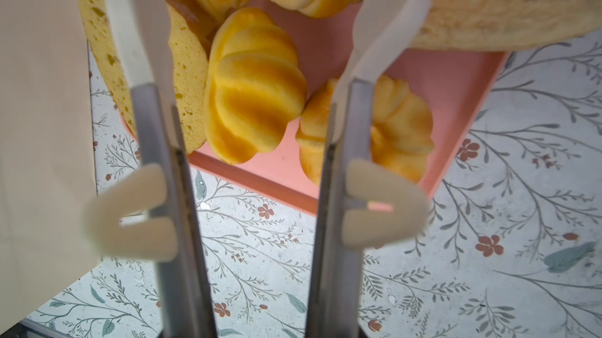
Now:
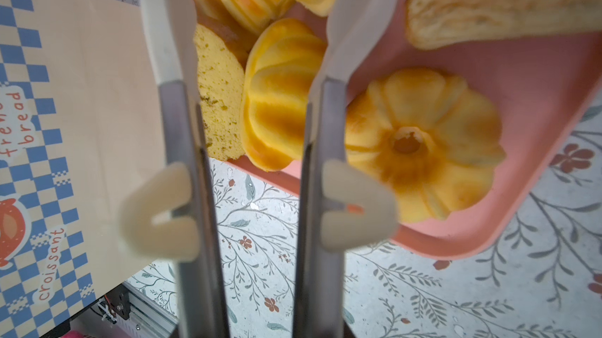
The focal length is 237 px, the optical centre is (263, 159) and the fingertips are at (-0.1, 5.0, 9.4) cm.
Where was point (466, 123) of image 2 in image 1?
[410, 118]
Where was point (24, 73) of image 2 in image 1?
out of view
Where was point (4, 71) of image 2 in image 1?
out of view
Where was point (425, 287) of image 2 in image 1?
[367, 266]
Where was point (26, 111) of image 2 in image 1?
out of view
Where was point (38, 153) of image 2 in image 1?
out of view
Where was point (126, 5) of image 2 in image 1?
out of view
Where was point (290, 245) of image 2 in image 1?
[244, 243]
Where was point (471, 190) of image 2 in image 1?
[412, 174]
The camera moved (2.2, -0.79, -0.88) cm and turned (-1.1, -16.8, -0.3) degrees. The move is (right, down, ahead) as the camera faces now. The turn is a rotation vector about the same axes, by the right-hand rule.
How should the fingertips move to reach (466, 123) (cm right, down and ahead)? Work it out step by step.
In image 1: (410, 118)
Lens distortion: small
With the camera's turn undone = (410, 118) rotated by (1.1, 16.8, 0.3) degrees = (533, 102)
Parallax in x = 533 - 466 = 67 px
Pixels from centre = 533 - 263 = 270 px
Depth = (focal length * move right - pixels from centre * move ahead) / parallax = (237 * 2.2 - 270 * (-0.88)) / 67 = (521.4 - (-237.6)) / 67 = 759 / 67 = 11.3 cm
Right of the camera = (x - centre x) * depth / focal length = (466 - 263) * 11.3 / 237 = 9.7 cm
Down from the camera = (y - centre y) * depth / focal length = (123 - 159) * 11.3 / 237 = -1.7 cm
From the fingertips = (right, down, depth) - fingertips = (9.7, -1.7, 11.3) - (-0.1, 5.0, 9.4) = (9.8, -6.7, 1.9) cm
Would closing now pinch that exact spot? no
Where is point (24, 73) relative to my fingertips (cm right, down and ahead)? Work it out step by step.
In image 1: out of view, so can't triangulate
Depth ~ 17.6 cm
Right of the camera ~ -17.8 cm
Down from the camera ~ -6.0 cm
From the fingertips = (right, down, depth) - fingertips = (-17.8, -6.0, 17.6) - (-0.1, 5.0, 9.4) = (-17.7, -11.0, 8.2) cm
Would closing now pinch that exact spot? no
